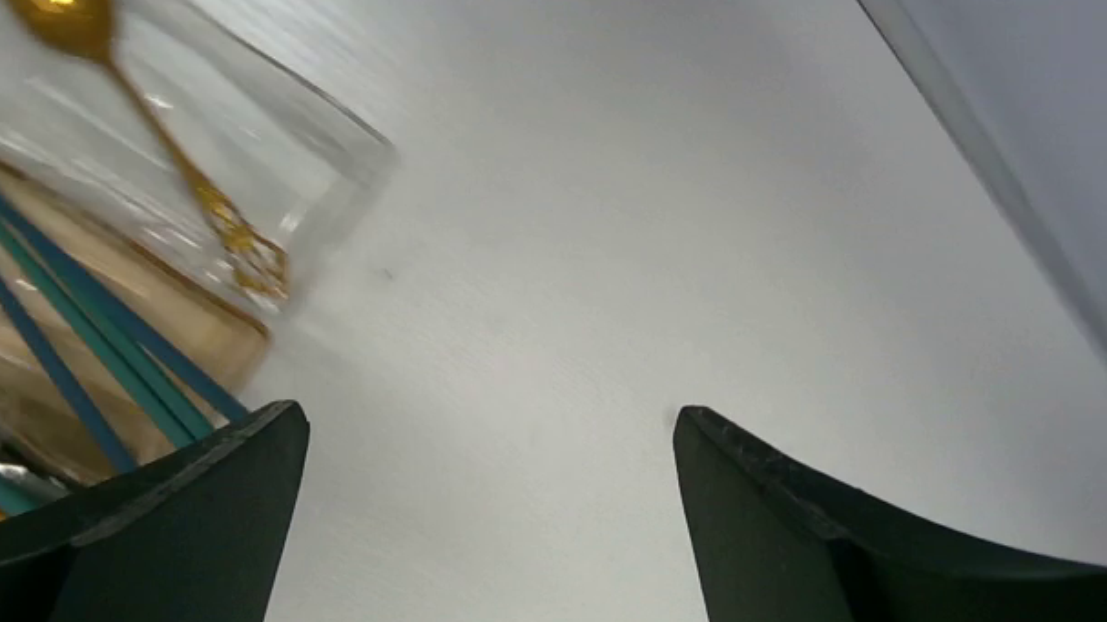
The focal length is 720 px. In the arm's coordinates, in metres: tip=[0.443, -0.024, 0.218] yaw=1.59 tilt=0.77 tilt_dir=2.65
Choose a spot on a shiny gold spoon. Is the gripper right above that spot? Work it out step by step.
Shiny gold spoon: at (124, 92)
Going straight down, the gripper lands at: (321, 286)
Error right in the image ≈ -0.071 m
Error up in the image ≈ 0.082 m
Image right, in the arm's axes = (cos(yaw), sin(yaw)) = (cos(1.59), sin(1.59)) = (-0.019, 1.000)
Image up, in the arm's axes = (-sin(yaw), cos(yaw)) = (-1.000, -0.019)
Move = error right × image right + error up × image up = -0.071 × (-0.019, 1.000) + 0.082 × (-1.000, -0.019) = (-0.081, -0.073) m
Target = tip + move = (0.443, -0.024) + (-0.081, -0.073) = (0.362, -0.097) m
Length of the move = √((-0.081)² + (-0.073)²) = 0.109 m
Lined up (within 0.02 m)? 0.109 ≥ 0.02, so no
